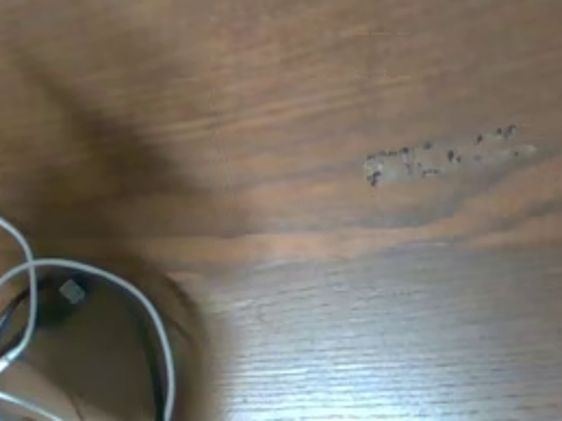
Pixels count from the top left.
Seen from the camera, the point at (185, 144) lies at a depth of 39 centimetres.
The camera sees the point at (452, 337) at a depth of 36 centimetres.
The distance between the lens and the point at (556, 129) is 34 centimetres.
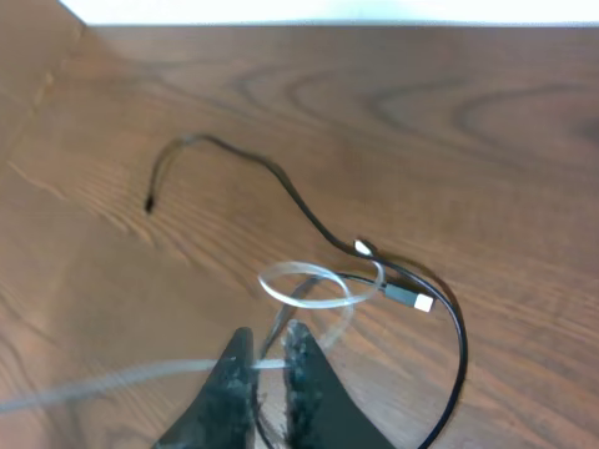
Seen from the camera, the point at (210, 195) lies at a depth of 50 centimetres.
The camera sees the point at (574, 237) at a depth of 33 centimetres.
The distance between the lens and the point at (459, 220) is 37 centimetres.
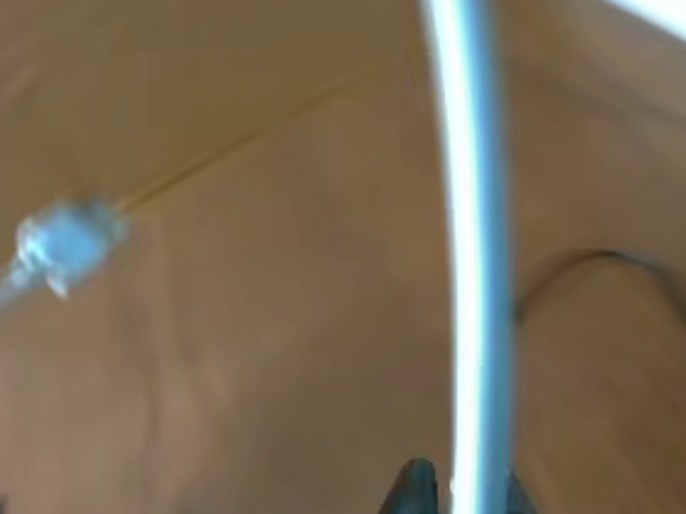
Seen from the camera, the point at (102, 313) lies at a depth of 86 centimetres.
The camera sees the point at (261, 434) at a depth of 62 centimetres.
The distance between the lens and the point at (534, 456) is 50 centimetres.
